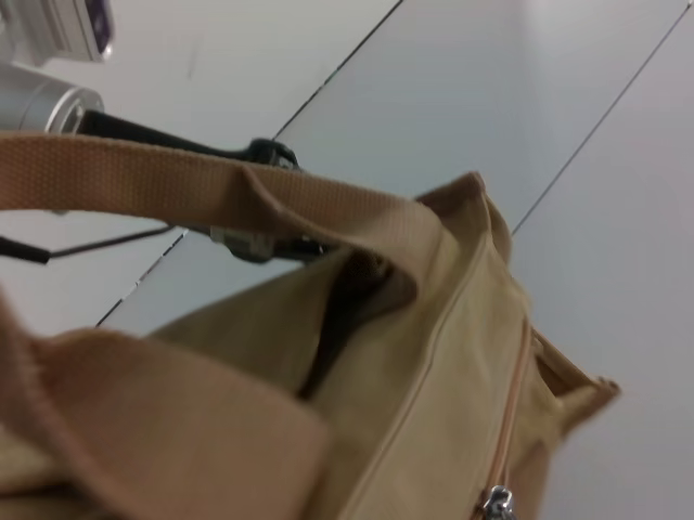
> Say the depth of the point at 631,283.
Approximately 65.6cm.
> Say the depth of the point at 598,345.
Approximately 63.4cm.
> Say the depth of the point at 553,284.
Approximately 68.2cm.
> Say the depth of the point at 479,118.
Approximately 84.3cm.
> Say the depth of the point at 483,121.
Approximately 83.7cm.
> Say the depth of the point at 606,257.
Approximately 67.9cm.
